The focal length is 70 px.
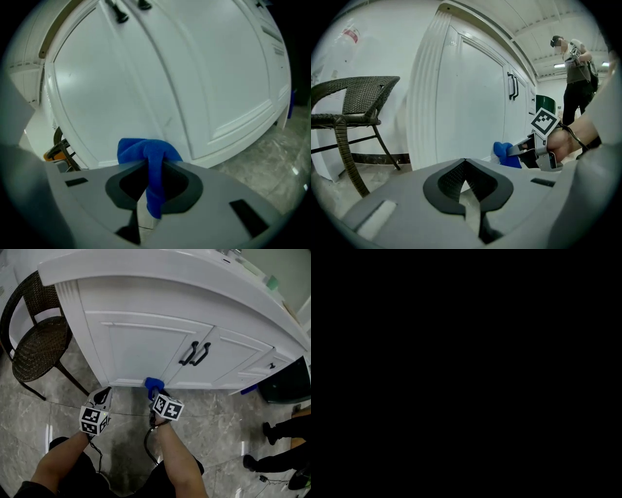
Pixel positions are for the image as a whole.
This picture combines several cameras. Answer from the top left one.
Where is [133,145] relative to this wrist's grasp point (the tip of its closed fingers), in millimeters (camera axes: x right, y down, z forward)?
(-30, -17, 9)

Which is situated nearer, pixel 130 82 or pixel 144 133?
pixel 130 82

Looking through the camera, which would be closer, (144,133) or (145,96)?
(145,96)

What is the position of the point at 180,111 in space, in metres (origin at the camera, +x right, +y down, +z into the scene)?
(0.035, -0.016, 0.097)

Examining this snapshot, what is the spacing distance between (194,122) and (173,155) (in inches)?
2.29

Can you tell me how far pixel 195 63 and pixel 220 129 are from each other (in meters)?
0.105

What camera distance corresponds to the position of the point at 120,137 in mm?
127

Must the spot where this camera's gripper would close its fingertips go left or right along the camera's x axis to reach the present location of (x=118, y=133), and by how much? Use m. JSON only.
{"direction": "left", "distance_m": 0.062}

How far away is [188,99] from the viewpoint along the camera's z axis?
8.9 cm

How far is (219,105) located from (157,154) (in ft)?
0.376

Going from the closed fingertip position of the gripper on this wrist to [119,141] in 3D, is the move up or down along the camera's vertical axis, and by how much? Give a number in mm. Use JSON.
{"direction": "up", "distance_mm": 20}

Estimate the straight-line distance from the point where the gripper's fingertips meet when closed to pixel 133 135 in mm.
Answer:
47

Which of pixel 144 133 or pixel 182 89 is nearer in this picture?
pixel 182 89

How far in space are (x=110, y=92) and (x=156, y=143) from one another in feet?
0.337

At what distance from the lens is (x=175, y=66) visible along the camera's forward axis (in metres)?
0.074

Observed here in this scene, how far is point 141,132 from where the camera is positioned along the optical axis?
11.8 cm

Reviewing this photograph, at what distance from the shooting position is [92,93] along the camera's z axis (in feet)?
0.316

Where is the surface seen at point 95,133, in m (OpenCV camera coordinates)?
(-0.128, 0.022, 0.131)

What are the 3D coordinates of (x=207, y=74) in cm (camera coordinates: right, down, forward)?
(6.6, -6.2, 7.2)

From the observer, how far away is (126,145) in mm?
124

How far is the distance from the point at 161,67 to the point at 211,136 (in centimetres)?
12.7

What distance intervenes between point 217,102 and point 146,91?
10.2 cm

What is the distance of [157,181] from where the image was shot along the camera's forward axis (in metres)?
0.089

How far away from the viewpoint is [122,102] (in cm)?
10.0

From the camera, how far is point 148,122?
0.359 ft
